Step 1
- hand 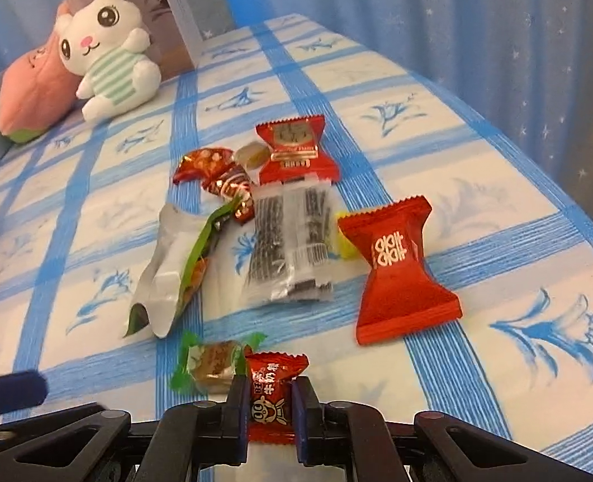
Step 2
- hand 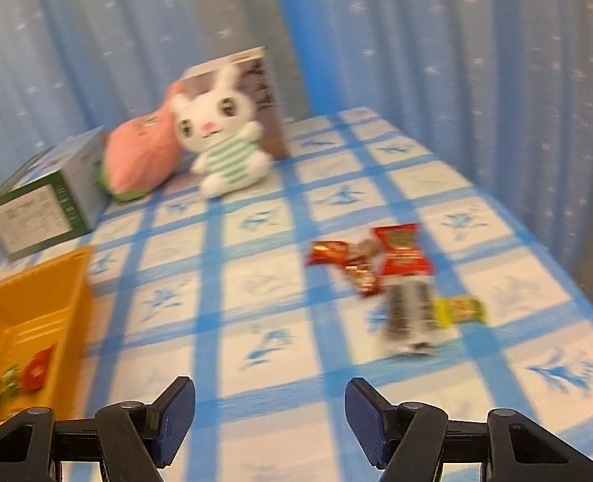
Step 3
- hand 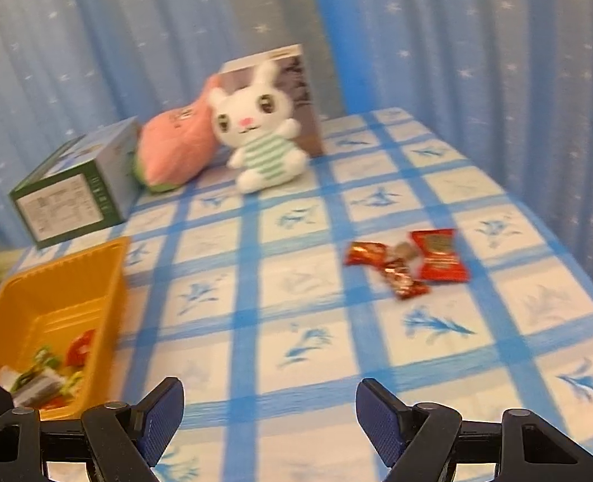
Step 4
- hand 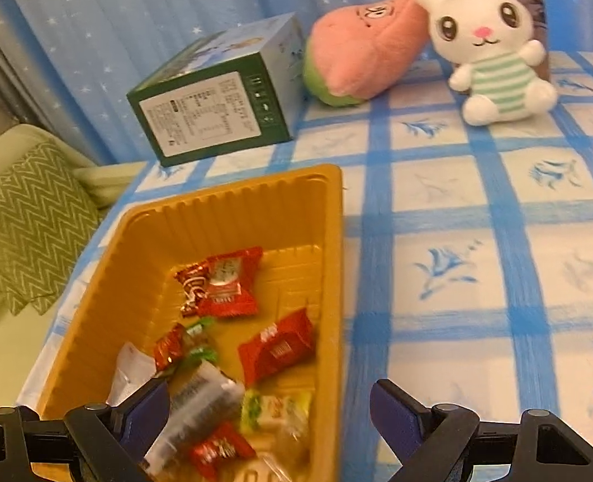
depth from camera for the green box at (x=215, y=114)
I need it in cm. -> 52.8 cm
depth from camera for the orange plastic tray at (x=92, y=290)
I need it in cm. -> 31.8 cm
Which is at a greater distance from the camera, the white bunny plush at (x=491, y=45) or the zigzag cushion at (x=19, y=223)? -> the zigzag cushion
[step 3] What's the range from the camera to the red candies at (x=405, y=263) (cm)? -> 42.9 cm
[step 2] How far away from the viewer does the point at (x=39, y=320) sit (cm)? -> 48.7 cm
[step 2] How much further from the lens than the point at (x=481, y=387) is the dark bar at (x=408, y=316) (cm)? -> 5.1 cm
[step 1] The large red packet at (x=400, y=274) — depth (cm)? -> 17.6 cm
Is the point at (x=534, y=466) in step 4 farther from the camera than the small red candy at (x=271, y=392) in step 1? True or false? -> false
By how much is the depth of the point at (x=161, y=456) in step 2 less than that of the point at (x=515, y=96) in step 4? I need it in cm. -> 31.7 cm
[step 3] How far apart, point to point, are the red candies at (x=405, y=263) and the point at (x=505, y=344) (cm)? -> 14.0 cm
